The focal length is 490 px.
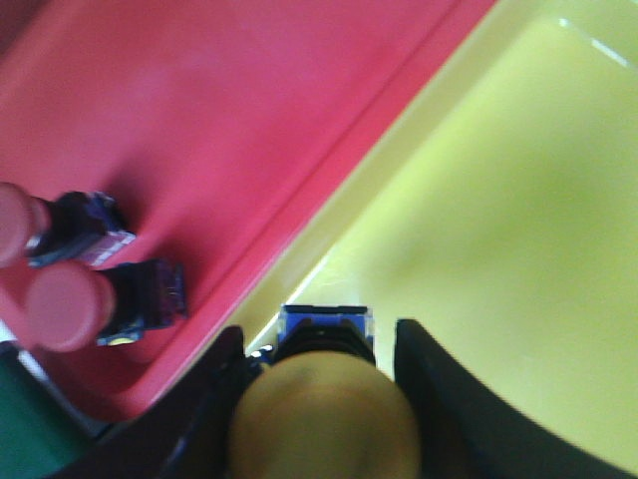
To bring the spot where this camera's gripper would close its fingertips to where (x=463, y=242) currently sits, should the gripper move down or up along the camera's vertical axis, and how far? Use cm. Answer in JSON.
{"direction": "up", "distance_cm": 2.4}

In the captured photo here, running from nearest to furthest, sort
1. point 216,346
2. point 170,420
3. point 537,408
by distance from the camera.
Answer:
point 170,420 → point 216,346 → point 537,408

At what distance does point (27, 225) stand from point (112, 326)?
59mm

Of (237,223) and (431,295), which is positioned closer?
(431,295)

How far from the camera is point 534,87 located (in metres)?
0.251

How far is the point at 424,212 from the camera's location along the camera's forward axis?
0.847ft

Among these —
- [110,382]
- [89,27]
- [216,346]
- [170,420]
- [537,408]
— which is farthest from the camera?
[89,27]

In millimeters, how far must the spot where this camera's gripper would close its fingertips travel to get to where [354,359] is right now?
27

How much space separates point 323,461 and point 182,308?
8.27 inches

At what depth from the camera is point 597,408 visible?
0.759 ft

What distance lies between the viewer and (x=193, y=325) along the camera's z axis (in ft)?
0.810

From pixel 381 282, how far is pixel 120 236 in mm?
148

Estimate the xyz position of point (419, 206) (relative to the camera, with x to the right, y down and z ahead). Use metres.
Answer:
(0.054, -0.011, 0.259)

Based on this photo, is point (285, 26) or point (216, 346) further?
point (285, 26)

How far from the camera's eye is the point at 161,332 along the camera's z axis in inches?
11.08

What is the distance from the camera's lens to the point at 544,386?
0.237 m

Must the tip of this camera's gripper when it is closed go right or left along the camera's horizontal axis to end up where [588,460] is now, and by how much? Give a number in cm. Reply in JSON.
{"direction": "right", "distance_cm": 3.1}

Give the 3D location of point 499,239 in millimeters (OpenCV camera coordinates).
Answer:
(93, 6, 248)

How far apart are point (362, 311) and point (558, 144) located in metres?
0.172

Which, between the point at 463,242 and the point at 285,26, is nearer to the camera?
the point at 463,242

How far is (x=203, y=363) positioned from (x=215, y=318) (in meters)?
0.155

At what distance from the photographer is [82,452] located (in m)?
0.222

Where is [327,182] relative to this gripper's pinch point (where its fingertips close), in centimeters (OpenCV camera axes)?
(0.3, -5.4, 12.3)

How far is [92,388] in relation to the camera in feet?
0.844

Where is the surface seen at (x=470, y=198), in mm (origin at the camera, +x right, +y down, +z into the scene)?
(79, -15, 254)

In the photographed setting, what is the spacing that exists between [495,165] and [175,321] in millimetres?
191

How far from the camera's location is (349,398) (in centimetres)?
8.4
